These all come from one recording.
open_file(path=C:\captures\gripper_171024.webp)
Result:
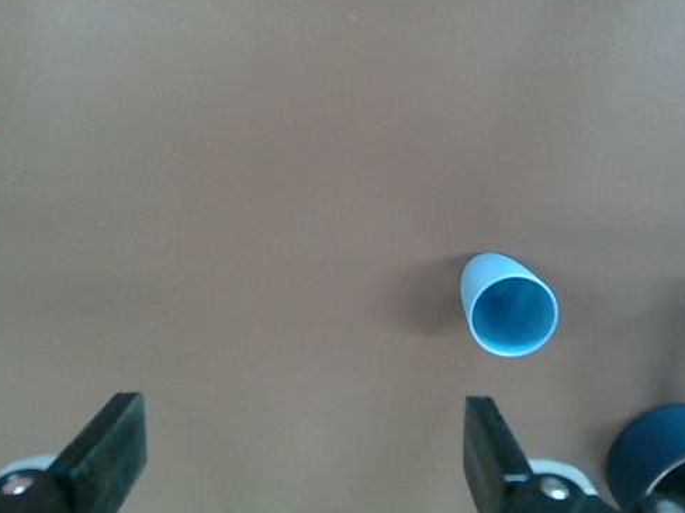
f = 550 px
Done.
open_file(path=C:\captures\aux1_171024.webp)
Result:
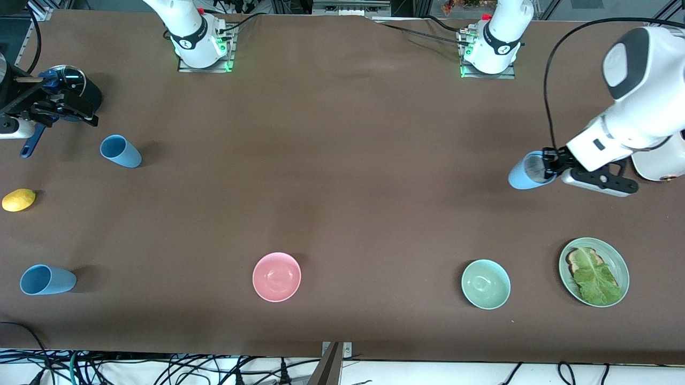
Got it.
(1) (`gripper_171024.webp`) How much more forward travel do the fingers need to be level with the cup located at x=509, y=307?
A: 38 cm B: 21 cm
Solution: A
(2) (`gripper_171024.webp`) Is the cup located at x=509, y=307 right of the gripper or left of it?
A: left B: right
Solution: B
